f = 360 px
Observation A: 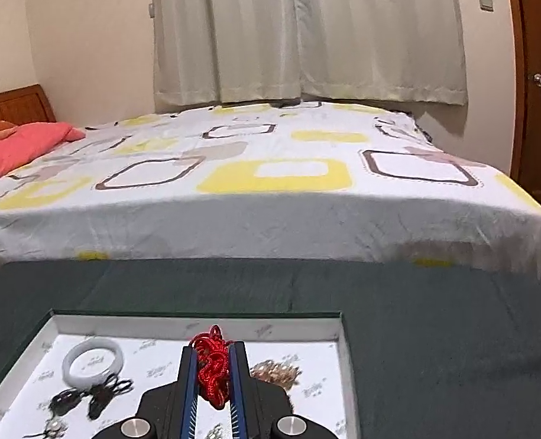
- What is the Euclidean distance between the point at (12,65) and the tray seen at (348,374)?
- 245.1 centimetres
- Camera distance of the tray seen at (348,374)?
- 27.8 centimetres
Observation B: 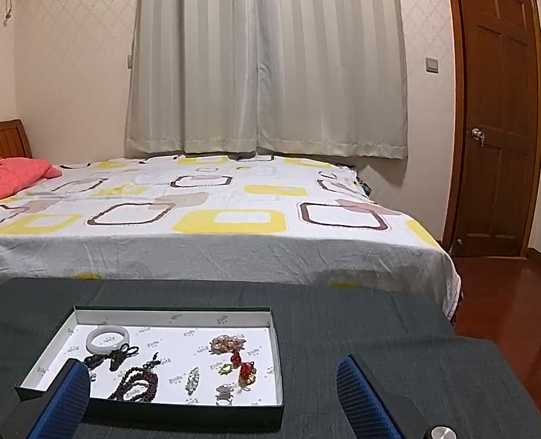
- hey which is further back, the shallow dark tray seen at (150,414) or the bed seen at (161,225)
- The bed
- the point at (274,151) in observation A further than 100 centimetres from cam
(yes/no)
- No
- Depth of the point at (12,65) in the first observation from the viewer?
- 170.1 centimetres
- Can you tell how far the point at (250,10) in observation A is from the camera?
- 163.3 centimetres
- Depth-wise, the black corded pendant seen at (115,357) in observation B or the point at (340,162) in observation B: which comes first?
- The black corded pendant seen at (115,357) in observation B
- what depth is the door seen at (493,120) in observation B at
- 201.7 centimetres
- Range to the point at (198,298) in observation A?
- 45.0 centimetres
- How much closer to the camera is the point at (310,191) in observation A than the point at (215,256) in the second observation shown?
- 21.3 centimetres
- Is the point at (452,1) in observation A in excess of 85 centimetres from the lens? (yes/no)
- Yes
